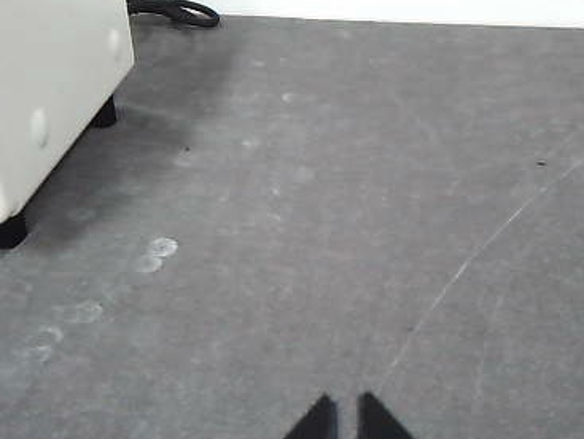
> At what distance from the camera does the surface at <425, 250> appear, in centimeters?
36.5 cm
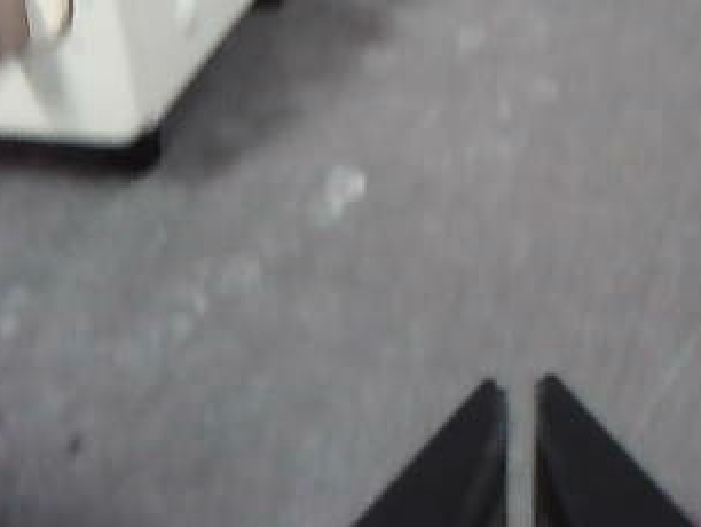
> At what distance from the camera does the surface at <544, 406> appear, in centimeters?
11.3 cm
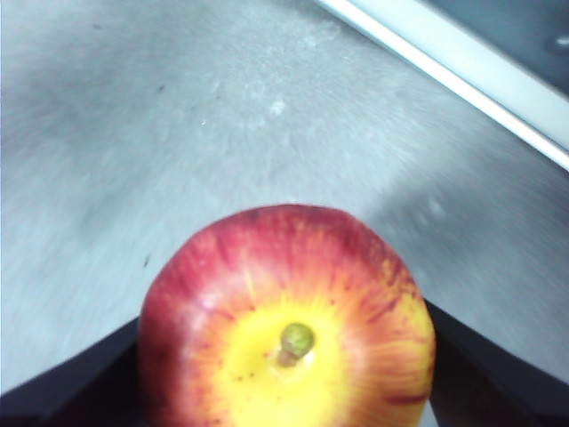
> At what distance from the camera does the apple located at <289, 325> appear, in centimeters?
7.5 cm
